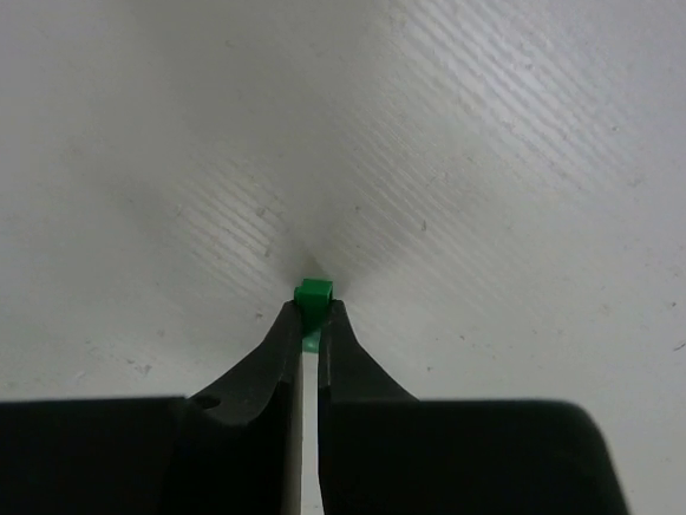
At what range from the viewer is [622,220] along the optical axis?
0.142 m

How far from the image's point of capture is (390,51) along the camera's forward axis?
0.120m

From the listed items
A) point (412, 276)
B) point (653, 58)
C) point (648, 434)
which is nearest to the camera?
point (653, 58)

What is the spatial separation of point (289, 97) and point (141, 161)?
0.048 meters

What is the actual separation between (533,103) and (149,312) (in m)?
0.138

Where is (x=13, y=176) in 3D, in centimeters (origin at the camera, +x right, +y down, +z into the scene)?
(-10.0, -2.5, 13.8)

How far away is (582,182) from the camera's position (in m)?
0.136

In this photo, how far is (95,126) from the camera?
13.1cm

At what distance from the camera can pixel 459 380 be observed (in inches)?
6.84

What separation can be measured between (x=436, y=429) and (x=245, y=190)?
0.383 feet

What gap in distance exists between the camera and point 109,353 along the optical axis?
17.1 cm

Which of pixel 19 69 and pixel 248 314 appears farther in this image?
pixel 248 314

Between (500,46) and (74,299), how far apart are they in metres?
0.156

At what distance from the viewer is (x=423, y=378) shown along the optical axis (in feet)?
0.569

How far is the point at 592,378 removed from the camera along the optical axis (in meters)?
0.172

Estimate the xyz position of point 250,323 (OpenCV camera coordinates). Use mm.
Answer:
(-32, 23, 163)

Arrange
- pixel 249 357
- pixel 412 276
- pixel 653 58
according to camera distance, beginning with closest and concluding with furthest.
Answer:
pixel 249 357
pixel 653 58
pixel 412 276

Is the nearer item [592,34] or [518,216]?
[592,34]

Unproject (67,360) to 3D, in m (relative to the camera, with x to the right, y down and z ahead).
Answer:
(-0.104, 0.039, 0.173)

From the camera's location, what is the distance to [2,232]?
0.484 ft

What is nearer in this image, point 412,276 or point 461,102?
point 461,102

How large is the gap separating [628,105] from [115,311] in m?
0.172
